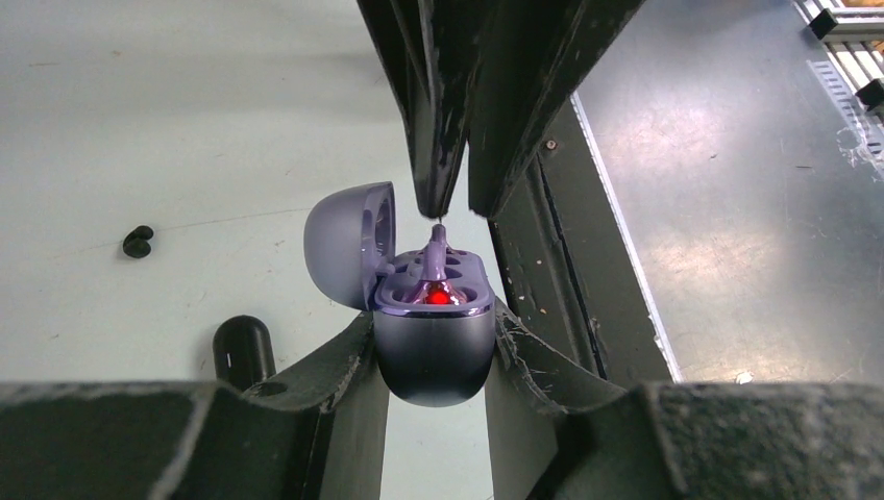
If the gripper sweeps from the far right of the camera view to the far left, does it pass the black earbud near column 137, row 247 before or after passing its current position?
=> After
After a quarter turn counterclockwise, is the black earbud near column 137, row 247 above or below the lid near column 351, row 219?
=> Below
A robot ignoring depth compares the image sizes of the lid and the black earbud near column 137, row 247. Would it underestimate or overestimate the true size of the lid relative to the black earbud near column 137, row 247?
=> Overestimate
